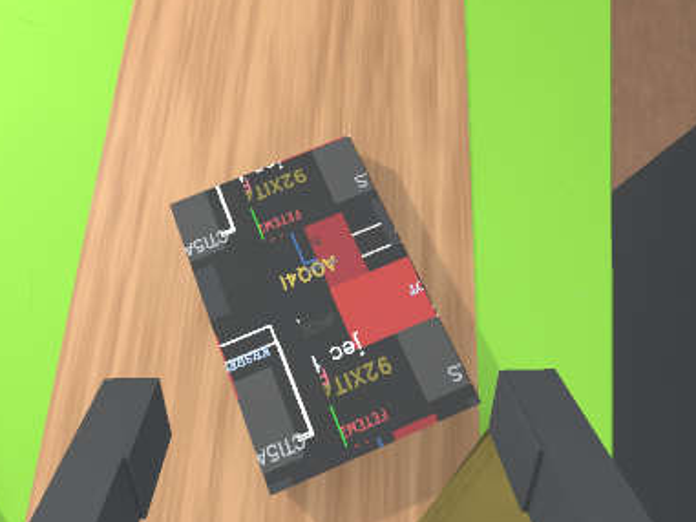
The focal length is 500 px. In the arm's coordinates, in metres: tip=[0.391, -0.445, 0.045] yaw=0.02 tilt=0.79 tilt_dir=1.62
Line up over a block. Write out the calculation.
Block: pixel (481, 521)
Going straight down, the gripper lands at: (333, 404)
Gap right in the picture ~ 0.064 m
Gap up in the picture ~ -0.051 m
Picture right, in the arm's axes = (cos(yaw), sin(yaw)) = (cos(0.02), sin(0.02)) = (1.000, 0.020)
Picture up, in the arm's axes = (-sin(yaw), cos(yaw)) = (-0.020, 1.000)
Move = gap right * picture right + gap up * picture up = 0.064 * (1.000, 0.020) + (-0.051) * (-0.020, 1.000) = (0.065, -0.050) m
Goal = tip + move = (0.391, -0.445) + (0.065, -0.050) = (0.456, -0.495) m
Length of the move = sqrt(0.065**2 + (-0.050)**2) = 0.082 m
Already lined up (within 0.02 m)? 0.082 >= 0.02, so no
